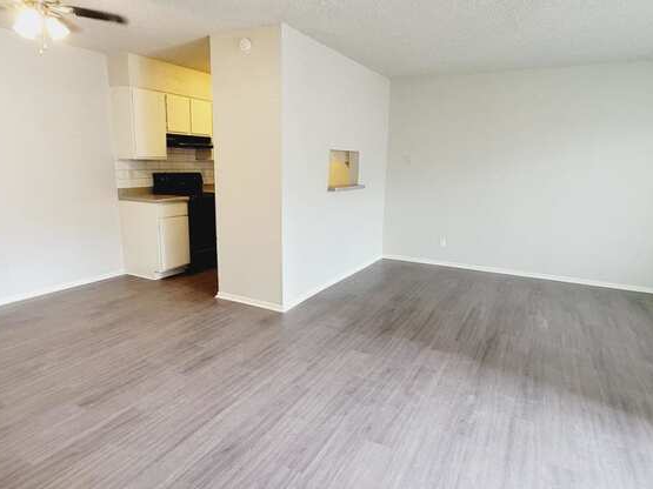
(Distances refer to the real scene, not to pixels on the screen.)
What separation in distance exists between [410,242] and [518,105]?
7.04ft

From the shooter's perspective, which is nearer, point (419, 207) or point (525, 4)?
point (525, 4)

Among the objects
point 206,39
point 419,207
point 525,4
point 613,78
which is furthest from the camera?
point 419,207

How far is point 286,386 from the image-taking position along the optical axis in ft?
8.26

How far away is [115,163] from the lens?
463cm

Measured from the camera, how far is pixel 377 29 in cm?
338

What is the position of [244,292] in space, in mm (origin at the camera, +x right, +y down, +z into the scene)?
(-790, 457, 3921)

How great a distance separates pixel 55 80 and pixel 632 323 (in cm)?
578

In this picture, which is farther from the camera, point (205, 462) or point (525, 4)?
point (525, 4)

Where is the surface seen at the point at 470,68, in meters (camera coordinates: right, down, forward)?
(1.64, -2.02, 4.78)

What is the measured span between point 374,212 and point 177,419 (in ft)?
13.0

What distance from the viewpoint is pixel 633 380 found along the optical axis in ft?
8.95

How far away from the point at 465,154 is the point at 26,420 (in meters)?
5.03

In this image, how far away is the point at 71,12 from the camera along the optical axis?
2569 millimetres

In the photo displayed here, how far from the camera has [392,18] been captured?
3.08 metres

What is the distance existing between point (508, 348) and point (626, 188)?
2.72m

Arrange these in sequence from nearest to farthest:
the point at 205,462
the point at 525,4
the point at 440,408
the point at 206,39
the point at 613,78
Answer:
the point at 205,462, the point at 440,408, the point at 525,4, the point at 206,39, the point at 613,78

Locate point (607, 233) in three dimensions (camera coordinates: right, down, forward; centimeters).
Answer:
(313, -12, 469)

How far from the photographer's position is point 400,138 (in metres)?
5.63

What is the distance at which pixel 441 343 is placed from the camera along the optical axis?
10.4ft

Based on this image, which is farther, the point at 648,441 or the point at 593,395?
the point at 593,395

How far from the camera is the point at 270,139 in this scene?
348cm

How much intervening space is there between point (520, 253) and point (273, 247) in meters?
3.24
